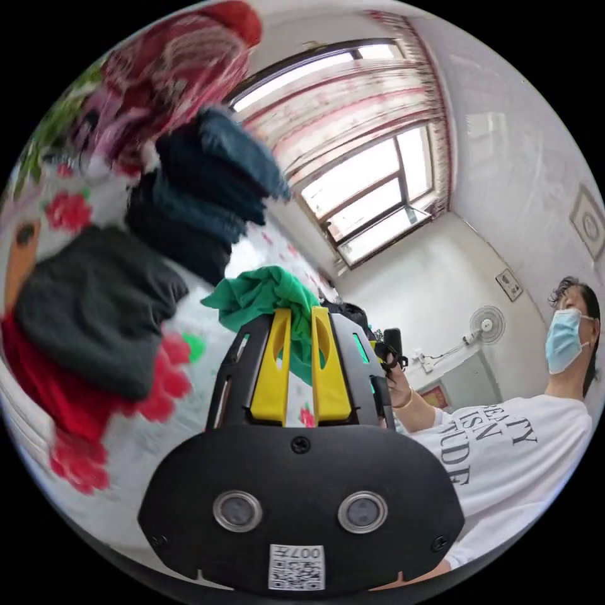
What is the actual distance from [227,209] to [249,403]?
524 mm

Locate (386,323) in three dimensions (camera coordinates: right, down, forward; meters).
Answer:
(1.134, 0.215, 2.296)

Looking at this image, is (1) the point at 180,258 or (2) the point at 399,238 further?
(2) the point at 399,238

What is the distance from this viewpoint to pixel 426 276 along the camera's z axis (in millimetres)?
2127

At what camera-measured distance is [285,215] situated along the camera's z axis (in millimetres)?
1722

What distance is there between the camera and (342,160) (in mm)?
1365

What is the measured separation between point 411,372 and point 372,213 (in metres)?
2.244

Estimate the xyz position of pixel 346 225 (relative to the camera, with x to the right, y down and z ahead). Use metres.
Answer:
(0.601, -1.172, 2.323)

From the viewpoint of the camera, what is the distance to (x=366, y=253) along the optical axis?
2.267 meters

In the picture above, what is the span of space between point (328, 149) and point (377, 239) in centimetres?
145.9

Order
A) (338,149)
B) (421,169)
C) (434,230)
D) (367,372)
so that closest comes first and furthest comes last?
1. (367,372)
2. (338,149)
3. (421,169)
4. (434,230)

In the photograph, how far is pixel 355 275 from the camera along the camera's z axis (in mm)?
2635

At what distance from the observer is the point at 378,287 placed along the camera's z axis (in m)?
2.444

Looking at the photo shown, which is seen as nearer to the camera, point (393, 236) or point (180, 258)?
point (180, 258)

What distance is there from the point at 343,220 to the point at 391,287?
3.754 ft

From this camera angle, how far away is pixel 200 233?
1.343 ft

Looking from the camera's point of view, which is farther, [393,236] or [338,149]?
[393,236]

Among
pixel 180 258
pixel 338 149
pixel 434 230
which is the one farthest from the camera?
pixel 434 230

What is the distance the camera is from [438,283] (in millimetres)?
2023

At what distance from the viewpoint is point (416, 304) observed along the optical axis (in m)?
2.139

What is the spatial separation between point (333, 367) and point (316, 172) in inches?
74.11

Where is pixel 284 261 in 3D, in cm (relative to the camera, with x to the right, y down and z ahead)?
(-14.5, -34.5, 129.6)

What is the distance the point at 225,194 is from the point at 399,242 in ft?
8.875
